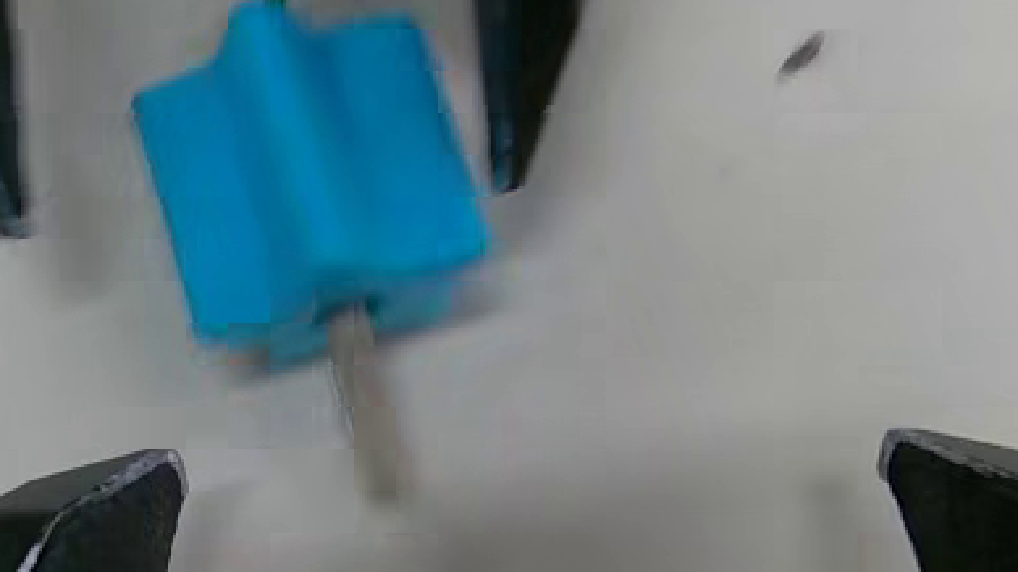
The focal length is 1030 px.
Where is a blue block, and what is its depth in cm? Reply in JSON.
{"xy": [313, 182], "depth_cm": 10.3}
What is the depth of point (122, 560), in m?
0.084
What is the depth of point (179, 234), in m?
0.111
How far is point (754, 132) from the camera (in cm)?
12.9
